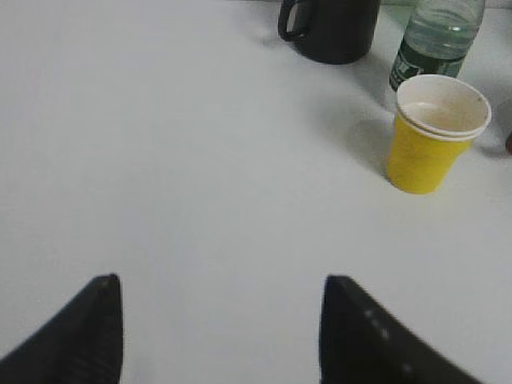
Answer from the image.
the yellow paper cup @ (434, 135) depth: 408 millimeters.
